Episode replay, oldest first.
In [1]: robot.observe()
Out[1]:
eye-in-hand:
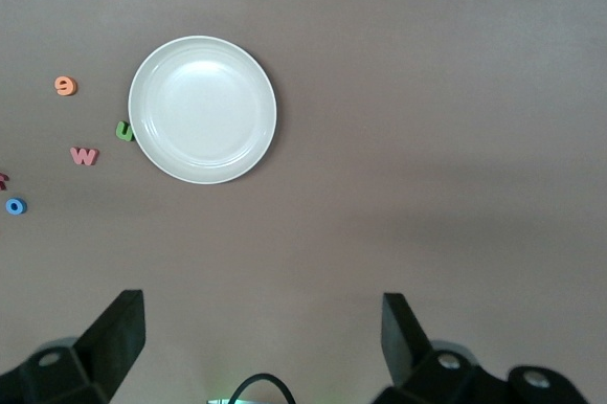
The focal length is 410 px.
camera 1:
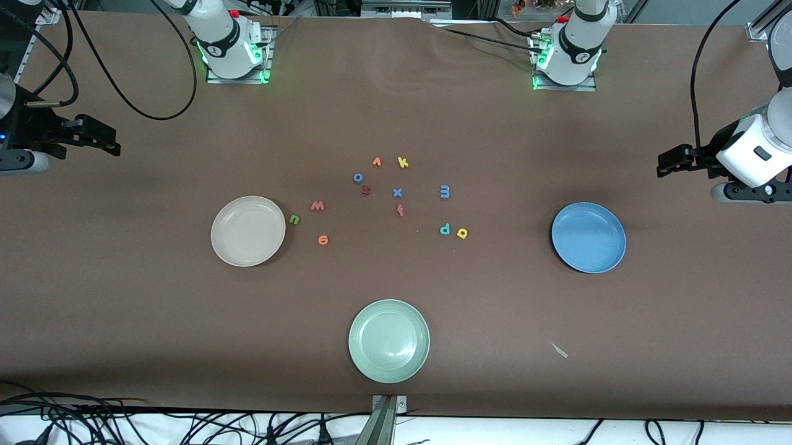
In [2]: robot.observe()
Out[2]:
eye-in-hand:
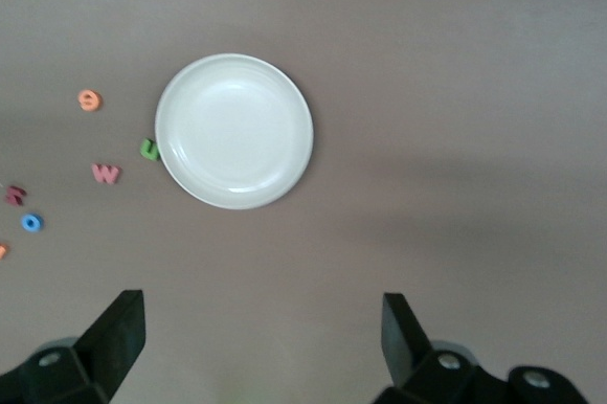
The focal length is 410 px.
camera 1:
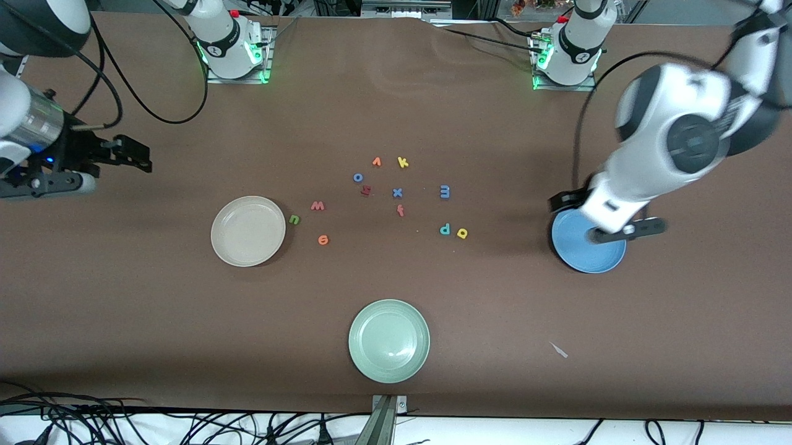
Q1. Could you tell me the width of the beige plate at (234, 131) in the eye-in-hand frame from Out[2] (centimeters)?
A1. Approx. 20.1 cm.

